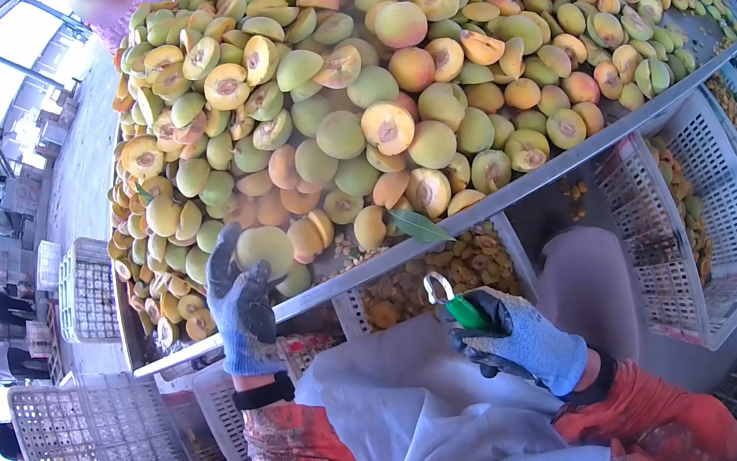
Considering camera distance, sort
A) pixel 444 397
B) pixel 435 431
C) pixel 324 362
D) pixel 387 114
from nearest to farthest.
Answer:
pixel 387 114, pixel 435 431, pixel 444 397, pixel 324 362

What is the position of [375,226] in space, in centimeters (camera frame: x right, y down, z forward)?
(0.8, -0.6, 39.6)

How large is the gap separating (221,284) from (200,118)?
0.226 metres

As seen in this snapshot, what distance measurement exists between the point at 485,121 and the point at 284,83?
25.6 centimetres

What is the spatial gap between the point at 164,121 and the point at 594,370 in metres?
0.621

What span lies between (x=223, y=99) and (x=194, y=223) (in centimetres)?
19.8

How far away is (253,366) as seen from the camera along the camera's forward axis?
0.895ft

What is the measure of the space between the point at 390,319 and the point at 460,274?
167mm

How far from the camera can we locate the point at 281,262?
31.6 cm

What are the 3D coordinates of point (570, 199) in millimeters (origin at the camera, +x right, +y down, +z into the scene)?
(571, -91, 716)

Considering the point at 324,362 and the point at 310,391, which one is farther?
the point at 324,362

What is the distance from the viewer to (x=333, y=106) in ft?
1.262

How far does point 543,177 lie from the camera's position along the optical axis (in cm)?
33.1

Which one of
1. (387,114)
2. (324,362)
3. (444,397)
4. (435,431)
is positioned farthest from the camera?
(324,362)

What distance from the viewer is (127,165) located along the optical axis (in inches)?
14.80

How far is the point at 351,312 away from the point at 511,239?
339 millimetres

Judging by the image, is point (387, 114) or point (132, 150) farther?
point (132, 150)

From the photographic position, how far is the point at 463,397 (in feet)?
1.327

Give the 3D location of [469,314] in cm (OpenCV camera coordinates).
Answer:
(9.2, 7.6, 25.8)

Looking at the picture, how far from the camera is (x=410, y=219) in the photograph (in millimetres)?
370

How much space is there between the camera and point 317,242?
0.427 m

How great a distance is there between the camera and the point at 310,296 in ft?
1.292
